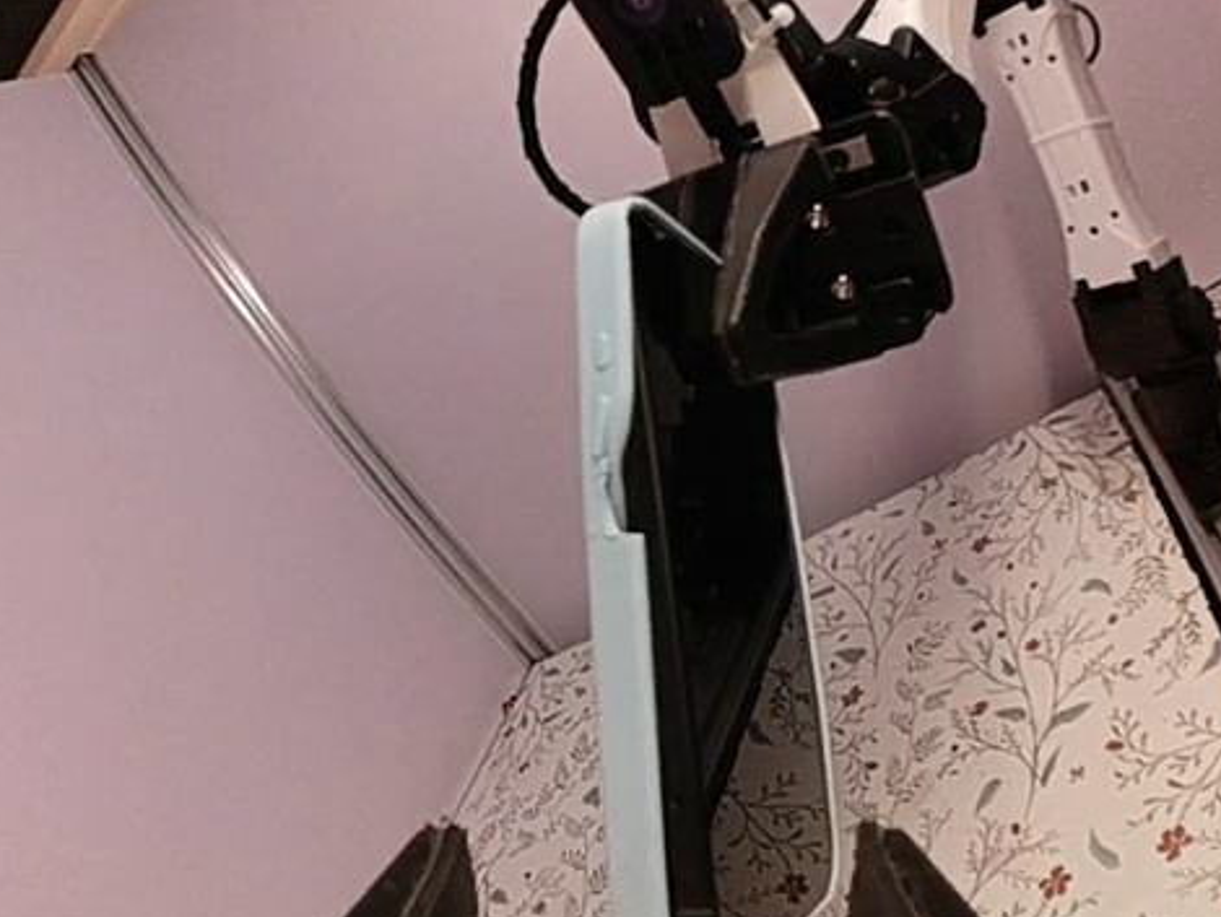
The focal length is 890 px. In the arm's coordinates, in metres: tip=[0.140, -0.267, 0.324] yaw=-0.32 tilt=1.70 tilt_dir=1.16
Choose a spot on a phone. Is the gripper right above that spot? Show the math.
Phone: at (707, 674)
Going straight down, the gripper lands: below the picture
Gap right in the picture ≈ 0.000 m
Gap up in the picture ≈ 0.060 m
Picture right, in the arm's axes = (cos(yaw), sin(yaw)) = (cos(-0.32), sin(-0.32)) = (0.949, -0.315)
Picture up, in the arm's axes = (-sin(yaw), cos(yaw)) = (0.315, 0.949)
Move = gap right × picture right + gap up × picture up = 0.000 × (0.949, -0.315) + 0.060 × (0.315, 0.949) = (0.019, 0.057) m
Goal = tip + move = (0.140, -0.267) + (0.019, 0.057) = (0.159, -0.210) m
Length of the move = √(0.019² + 0.057²) = 0.060 m
Lined up (within 0.02 m)? 0.060 ≥ 0.02, so no
